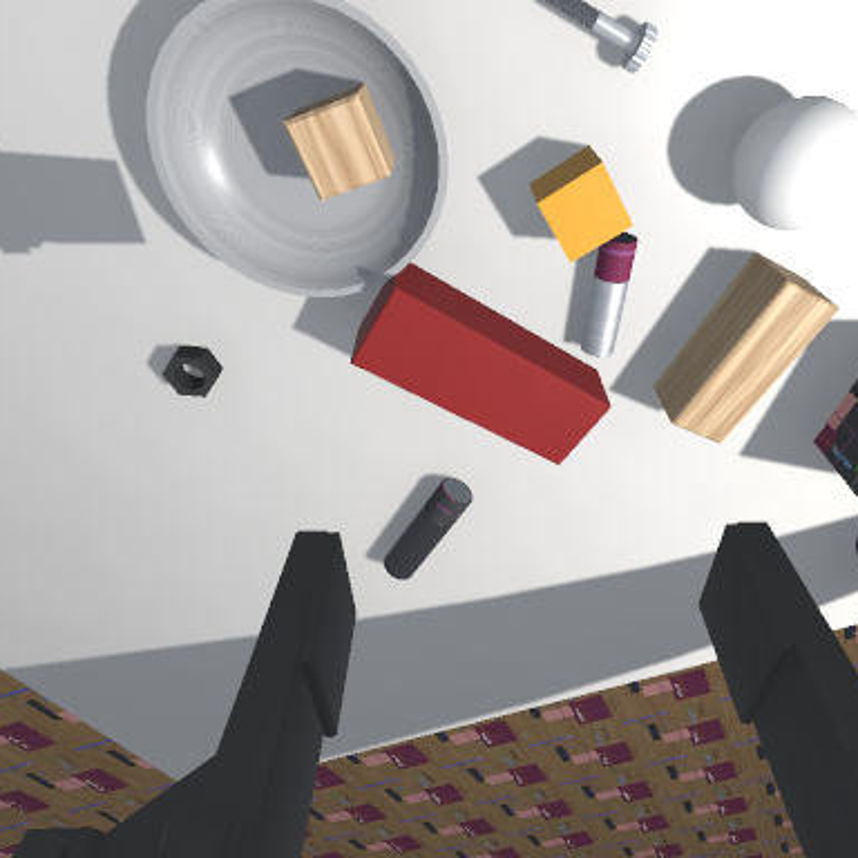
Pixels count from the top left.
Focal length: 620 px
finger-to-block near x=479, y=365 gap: 14 cm.
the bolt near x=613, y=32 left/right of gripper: Right.
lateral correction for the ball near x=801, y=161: Right by 10 cm.
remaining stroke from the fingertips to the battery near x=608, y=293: 16 cm.
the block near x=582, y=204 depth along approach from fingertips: 15 cm.
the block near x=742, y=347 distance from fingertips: 17 cm.
